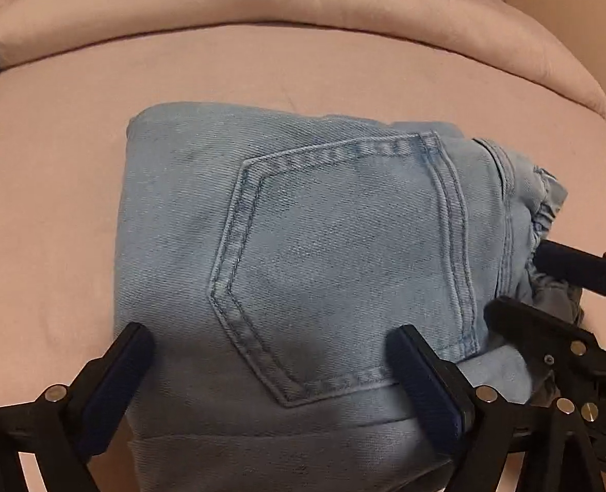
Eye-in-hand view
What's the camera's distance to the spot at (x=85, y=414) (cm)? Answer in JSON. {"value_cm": 5.9}
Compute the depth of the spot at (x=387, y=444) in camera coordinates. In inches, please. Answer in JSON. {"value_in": 3.9}
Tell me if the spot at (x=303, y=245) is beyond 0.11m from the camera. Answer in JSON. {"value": true}
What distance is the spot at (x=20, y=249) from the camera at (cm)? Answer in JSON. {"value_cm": 12.4}
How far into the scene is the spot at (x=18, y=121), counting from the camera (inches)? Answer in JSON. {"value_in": 6.9}
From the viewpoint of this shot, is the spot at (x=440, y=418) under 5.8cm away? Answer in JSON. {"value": false}
